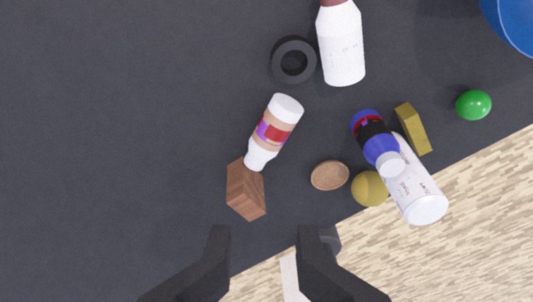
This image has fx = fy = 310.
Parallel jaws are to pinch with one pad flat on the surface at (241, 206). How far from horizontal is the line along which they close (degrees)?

90°

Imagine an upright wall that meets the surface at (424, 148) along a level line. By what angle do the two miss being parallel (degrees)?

90°

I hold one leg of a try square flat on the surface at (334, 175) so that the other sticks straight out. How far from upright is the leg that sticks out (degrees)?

0°

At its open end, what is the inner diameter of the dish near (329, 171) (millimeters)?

56 mm

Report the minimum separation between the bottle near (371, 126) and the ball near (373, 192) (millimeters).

59 mm

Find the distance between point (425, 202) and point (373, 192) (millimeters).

109 mm

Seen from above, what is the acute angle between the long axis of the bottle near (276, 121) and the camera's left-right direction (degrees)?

64°

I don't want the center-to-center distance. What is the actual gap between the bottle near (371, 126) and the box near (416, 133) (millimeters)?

21 mm

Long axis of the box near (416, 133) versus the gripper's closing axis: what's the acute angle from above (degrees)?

56°

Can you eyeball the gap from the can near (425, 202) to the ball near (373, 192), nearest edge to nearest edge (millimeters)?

13 mm

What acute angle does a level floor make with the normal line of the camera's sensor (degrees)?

51°

